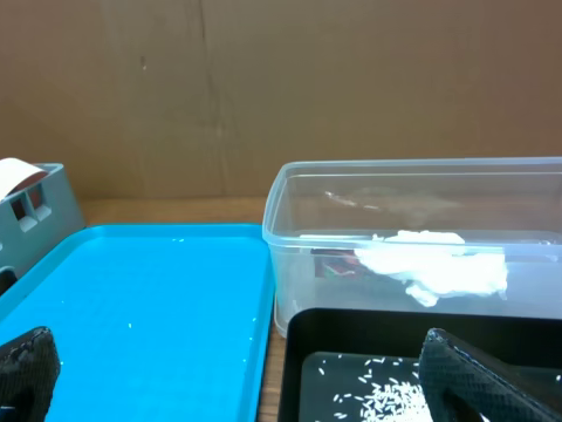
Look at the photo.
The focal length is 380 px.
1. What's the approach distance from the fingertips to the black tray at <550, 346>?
14.2 cm
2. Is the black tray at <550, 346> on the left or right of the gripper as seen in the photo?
right
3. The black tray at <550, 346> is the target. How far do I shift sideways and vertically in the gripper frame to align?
right by 23.2 cm, down by 13.7 cm
